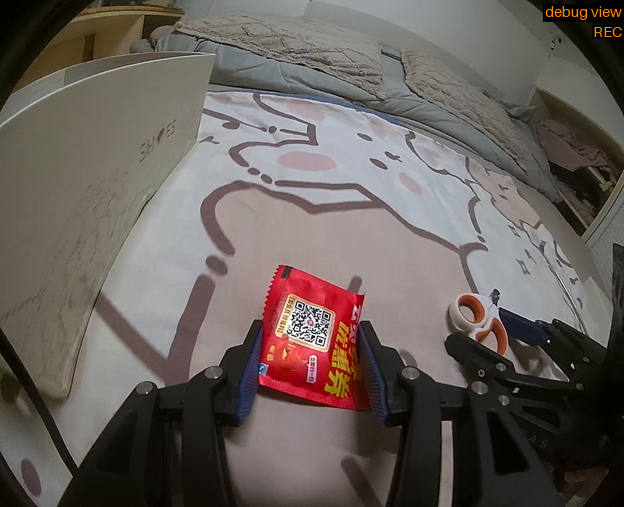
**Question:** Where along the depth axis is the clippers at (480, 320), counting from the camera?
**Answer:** 5.1 inches

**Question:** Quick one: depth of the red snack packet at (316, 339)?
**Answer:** 3.9 inches

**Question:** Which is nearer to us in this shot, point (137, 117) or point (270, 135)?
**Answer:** point (137, 117)

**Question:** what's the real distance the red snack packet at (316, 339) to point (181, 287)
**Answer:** 3.0 inches

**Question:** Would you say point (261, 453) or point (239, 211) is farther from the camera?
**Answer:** point (239, 211)

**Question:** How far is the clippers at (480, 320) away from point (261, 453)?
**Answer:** 6.0 inches

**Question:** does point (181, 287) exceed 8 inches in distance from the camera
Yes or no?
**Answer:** no

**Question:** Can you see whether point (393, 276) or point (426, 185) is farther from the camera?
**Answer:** point (426, 185)

